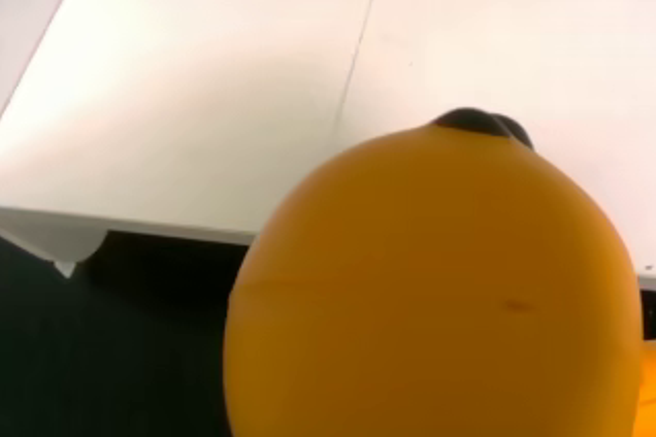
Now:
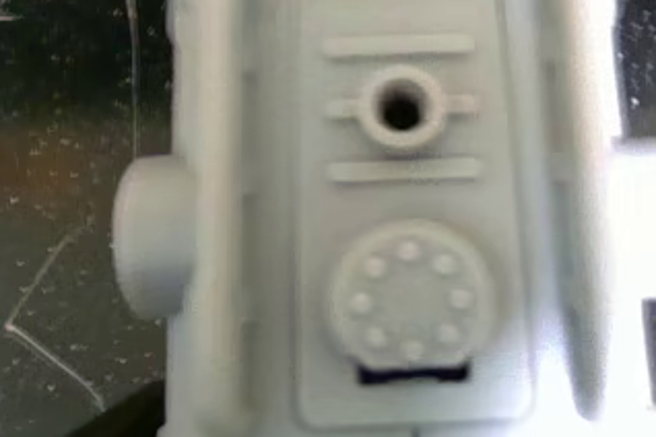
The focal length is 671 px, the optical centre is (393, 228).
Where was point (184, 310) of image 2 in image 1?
out of view
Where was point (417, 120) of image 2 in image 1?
out of view
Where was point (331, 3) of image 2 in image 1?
out of view
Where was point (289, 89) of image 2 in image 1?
out of view
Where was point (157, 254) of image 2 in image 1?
out of view
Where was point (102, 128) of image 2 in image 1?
out of view
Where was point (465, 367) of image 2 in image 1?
out of view
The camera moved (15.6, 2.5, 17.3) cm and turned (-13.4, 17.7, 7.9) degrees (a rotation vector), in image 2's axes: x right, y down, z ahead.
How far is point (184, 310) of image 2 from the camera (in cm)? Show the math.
Match in image 1: out of view, so can't triangulate
Depth ~ 7.1 cm
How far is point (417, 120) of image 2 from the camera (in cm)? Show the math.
Match in image 1: out of view, so can't triangulate
Depth ~ 7.5 cm
